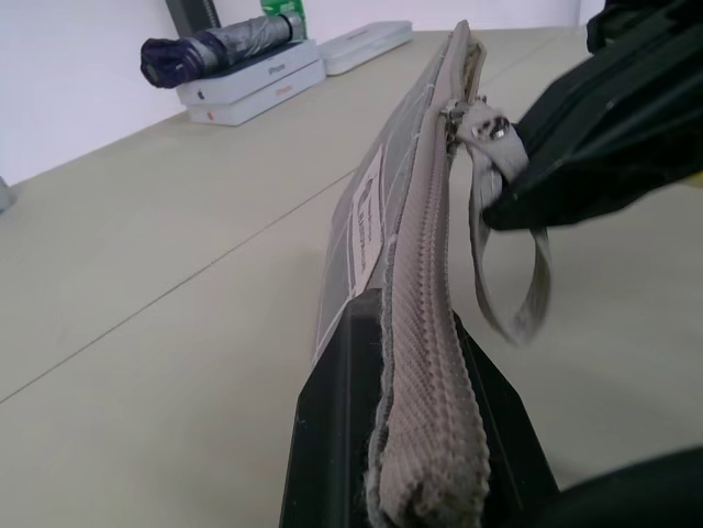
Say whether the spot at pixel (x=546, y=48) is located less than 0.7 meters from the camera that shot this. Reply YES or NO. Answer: YES
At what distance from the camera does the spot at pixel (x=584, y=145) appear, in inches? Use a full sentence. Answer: Looking through the camera, the spot at pixel (x=584, y=145) is about 3.2 inches away.
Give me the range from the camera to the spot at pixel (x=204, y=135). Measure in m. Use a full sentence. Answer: Looking through the camera, the spot at pixel (x=204, y=135) is about 0.526 meters away.
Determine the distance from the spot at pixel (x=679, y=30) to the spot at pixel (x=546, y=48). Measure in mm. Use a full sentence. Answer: The straight-line distance between the spot at pixel (x=679, y=30) and the spot at pixel (x=546, y=48) is 535 millimeters.
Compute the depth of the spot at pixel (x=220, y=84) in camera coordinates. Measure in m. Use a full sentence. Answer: The range from the camera to the spot at pixel (x=220, y=84) is 0.505 meters.
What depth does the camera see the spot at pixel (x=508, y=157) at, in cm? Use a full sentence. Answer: Relative to the camera, the spot at pixel (x=508, y=157) sits at a depth of 9.0 centimeters.
